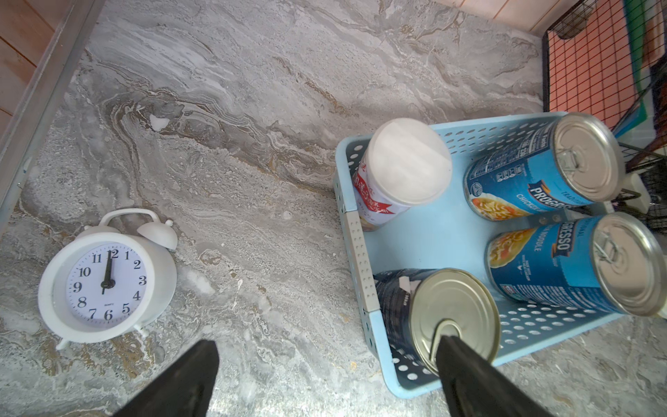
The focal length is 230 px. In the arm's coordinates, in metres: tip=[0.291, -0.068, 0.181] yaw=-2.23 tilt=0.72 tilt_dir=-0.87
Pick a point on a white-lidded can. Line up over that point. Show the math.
White-lidded can: at (401, 177)
Going straight down, the gripper lands at: (301, 298)
Error right in the image ≈ 0.063 m
Error up in the image ≈ 0.088 m
Image right, in the arm's axes = (cos(yaw), sin(yaw)) = (cos(-2.23), sin(-2.23)) = (-0.612, -0.790)
Image up, in the arm's axes = (-sin(yaw), cos(yaw)) = (0.790, -0.612)
Move = error right × image right + error up × image up = 0.063 × (-0.612, -0.790) + 0.088 × (0.790, -0.612) = (0.031, -0.104) m
Target = tip + move = (0.291, -0.068) + (0.031, -0.104) = (0.322, -0.172) m
Distance to move = √(0.031² + (-0.104)²) = 0.109 m
Lined up already (within 0.02 m)? 0.109 ≥ 0.02, so no
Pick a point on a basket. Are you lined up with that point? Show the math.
Basket: at (438, 235)
Going straight down, the gripper lands at: (301, 298)
Error right in the image ≈ 0.173 m
Error up in the image ≈ 0.067 m
Image right, in the arm's axes = (cos(yaw), sin(yaw)) = (cos(-2.23), sin(-2.23)) = (-0.612, -0.790)
Image up, in the arm's axes = (-sin(yaw), cos(yaw)) = (0.790, -0.612)
Move = error right × image right + error up × image up = 0.173 × (-0.612, -0.790) + 0.067 × (0.790, -0.612) = (-0.053, -0.178) m
Target = tip + move = (0.291, -0.068) + (-0.053, -0.178) = (0.238, -0.246) m
Distance to move = √((-0.053)² + (-0.178)²) = 0.186 m
Lined up (within 0.02 m)? 0.186 ≥ 0.02, so no
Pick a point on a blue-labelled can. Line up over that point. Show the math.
Blue-labelled can: at (591, 262)
Going straight down, the gripper lands at: (301, 298)
Error right in the image ≈ 0.236 m
Error up in the image ≈ 0.032 m
Image right, in the arm's axes = (cos(yaw), sin(yaw)) = (cos(-2.23), sin(-2.23)) = (-0.612, -0.790)
Image up, in the arm's axes = (-sin(yaw), cos(yaw)) = (0.790, -0.612)
Move = error right × image right + error up × image up = 0.236 × (-0.612, -0.790) + 0.032 × (0.790, -0.612) = (-0.119, -0.206) m
Target = tip + move = (0.291, -0.068) + (-0.119, -0.206) = (0.172, -0.274) m
Distance to move = √((-0.119)² + (-0.206)²) = 0.238 m
Lined up already (within 0.02 m)? 0.238 ≥ 0.02, so no
